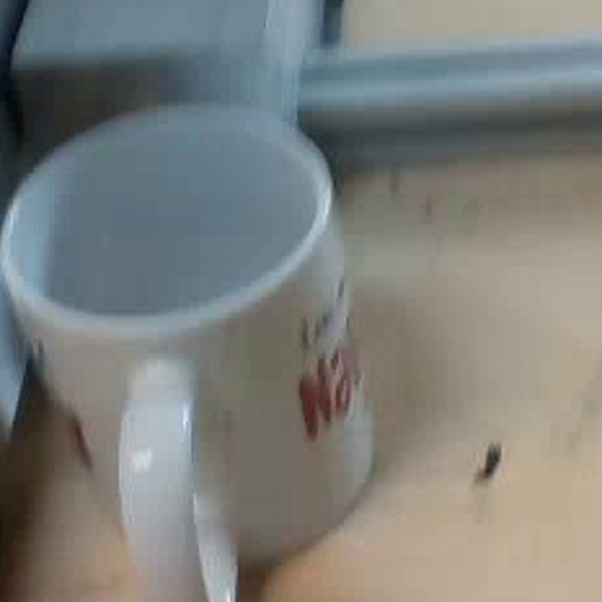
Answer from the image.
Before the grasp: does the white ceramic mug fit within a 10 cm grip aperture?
Yes
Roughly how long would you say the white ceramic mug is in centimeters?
12.0 cm
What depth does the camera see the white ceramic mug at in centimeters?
36.5 cm
